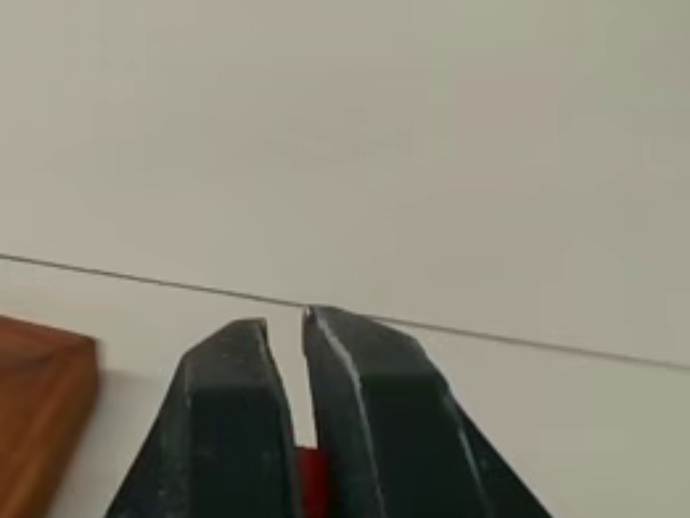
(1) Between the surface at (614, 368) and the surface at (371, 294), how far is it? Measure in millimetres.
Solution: 53 millimetres
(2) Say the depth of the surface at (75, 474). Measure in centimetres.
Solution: 18.8 centimetres
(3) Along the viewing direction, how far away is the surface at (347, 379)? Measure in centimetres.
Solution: 8.3 centimetres
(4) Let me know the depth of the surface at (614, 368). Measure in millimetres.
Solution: 230 millimetres
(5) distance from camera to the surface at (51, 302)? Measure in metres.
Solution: 0.216 metres
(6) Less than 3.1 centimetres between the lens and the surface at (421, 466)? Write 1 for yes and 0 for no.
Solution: 0
